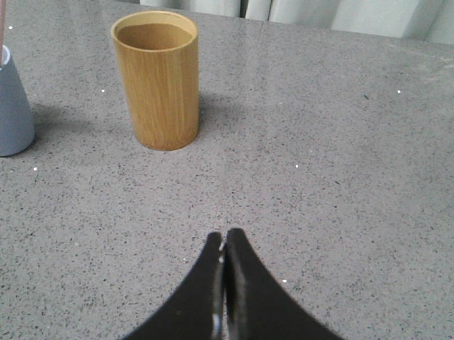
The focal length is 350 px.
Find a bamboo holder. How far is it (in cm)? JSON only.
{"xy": [154, 42], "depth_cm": 37.5}
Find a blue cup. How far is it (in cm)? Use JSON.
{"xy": [16, 118], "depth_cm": 36.4}
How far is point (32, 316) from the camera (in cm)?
27.9
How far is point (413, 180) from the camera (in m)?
0.396
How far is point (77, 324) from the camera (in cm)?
27.7
